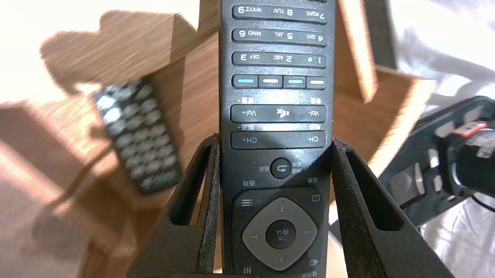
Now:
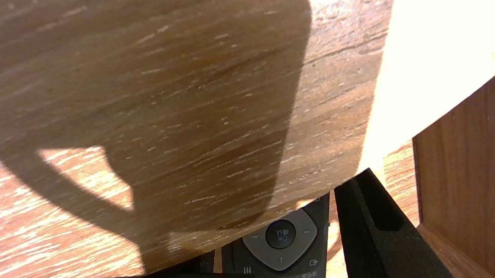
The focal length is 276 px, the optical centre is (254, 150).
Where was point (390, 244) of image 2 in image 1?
on the gripper
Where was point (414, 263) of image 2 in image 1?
on the gripper
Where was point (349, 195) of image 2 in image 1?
on the gripper
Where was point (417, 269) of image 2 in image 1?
on the gripper
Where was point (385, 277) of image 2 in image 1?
on the gripper
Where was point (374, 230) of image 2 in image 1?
on the gripper
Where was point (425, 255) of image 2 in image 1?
on the gripper
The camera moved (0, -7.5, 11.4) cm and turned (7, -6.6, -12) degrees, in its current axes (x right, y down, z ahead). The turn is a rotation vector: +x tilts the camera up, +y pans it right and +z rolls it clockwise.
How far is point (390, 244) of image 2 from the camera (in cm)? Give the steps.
Match in image 1: it moves with the camera, so can't triangulate
Depth: about 5.9 cm
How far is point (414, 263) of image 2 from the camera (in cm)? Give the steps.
Match in image 1: it moves with the camera, so can't triangulate
Depth: about 5.5 cm
